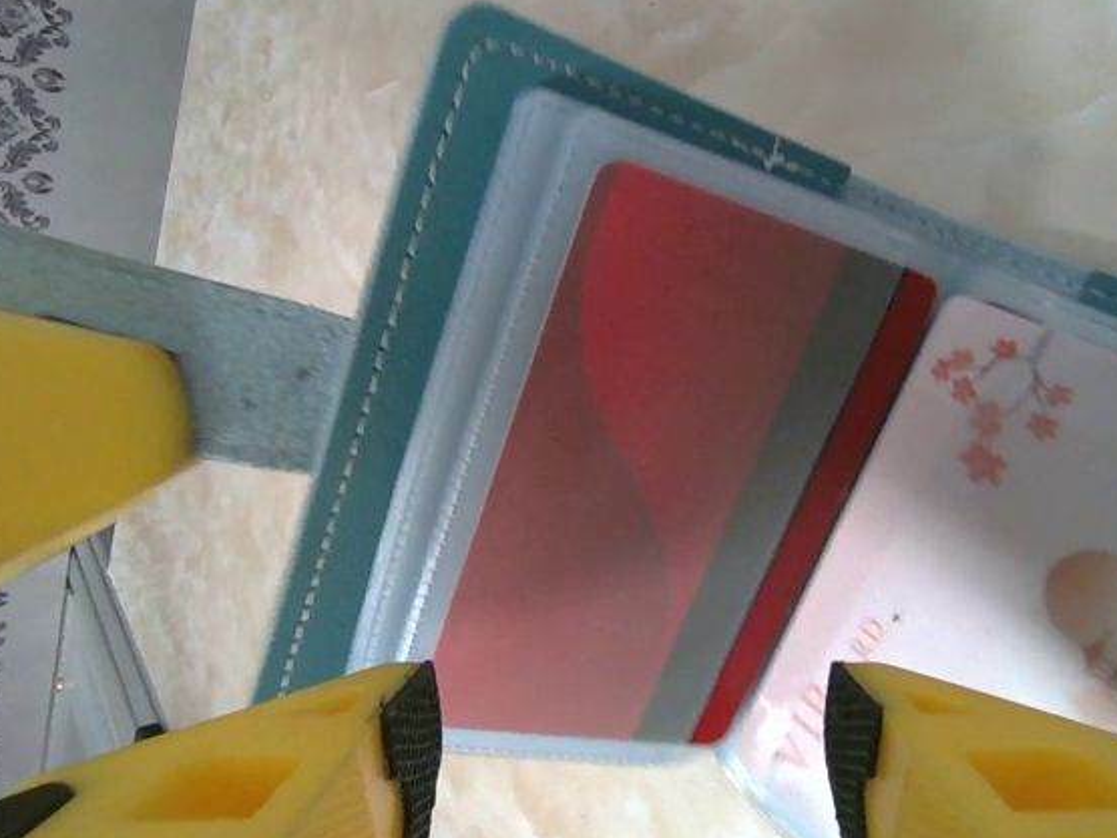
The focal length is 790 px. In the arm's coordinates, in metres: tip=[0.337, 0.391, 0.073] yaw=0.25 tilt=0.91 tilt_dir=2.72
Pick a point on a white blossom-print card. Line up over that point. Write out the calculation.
White blossom-print card: at (1051, 543)
Where the gripper would land: (818, 643)
Gap right in the picture ≈ 0.033 m
Gap up in the picture ≈ 0.017 m
Picture right, in the arm's axes = (cos(yaw), sin(yaw)) = (cos(0.25), sin(0.25)) = (0.969, 0.247)
Picture up, in the arm's axes = (-sin(yaw), cos(yaw)) = (-0.247, 0.969)
Move = gap right · picture right + gap up · picture up = 0.033 · (0.969, 0.247) + 0.017 · (-0.247, 0.969) = (0.028, 0.025) m
Goal = tip + move = (0.337, 0.391) + (0.028, 0.025) = (0.365, 0.416) m
Length of the move = √(0.028² + 0.025²) = 0.038 m
Already lined up (within 0.02 m)? 0.038 ≥ 0.02, so no
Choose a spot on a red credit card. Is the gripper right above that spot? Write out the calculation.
Red credit card: at (724, 352)
Where the gripper would land: (818, 643)
Gap right in the picture ≈ 0.005 m (measured parallel to the ground, though from here the point appears left of the landing spot)
Gap up in the picture ≈ 0.042 m
Picture right, in the arm's axes = (cos(yaw), sin(yaw)) = (cos(0.25), sin(0.25)) = (0.969, 0.247)
Picture up, in the arm's axes = (-sin(yaw), cos(yaw)) = (-0.247, 0.969)
Move = gap right · picture right + gap up · picture up = 0.005 · (0.969, 0.247) + 0.042 · (-0.247, 0.969) = (-0.006, 0.042) m
Goal = tip + move = (0.337, 0.391) + (-0.006, 0.042) = (0.331, 0.433) m
Length of the move = √((-0.006)² + 0.042²) = 0.042 m
Lined up (within 0.02 m)? 0.042 ≥ 0.02, so no
